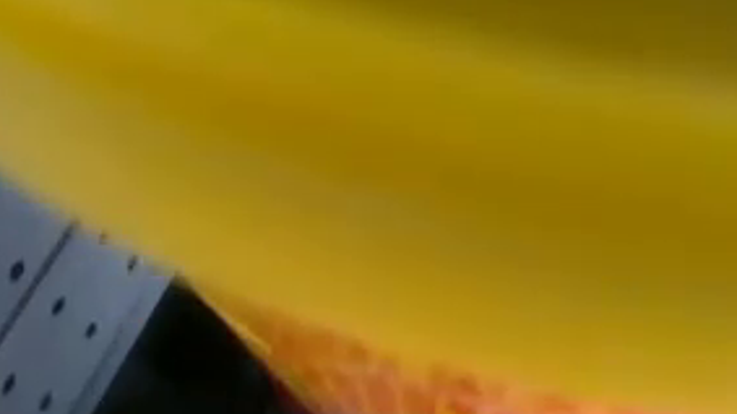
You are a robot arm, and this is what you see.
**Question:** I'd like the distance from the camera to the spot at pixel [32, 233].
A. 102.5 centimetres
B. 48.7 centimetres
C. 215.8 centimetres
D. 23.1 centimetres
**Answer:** D. 23.1 centimetres

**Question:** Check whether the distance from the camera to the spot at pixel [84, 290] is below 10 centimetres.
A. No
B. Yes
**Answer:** A. No

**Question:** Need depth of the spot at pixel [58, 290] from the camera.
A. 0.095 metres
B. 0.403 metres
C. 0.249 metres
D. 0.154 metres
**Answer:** C. 0.249 metres

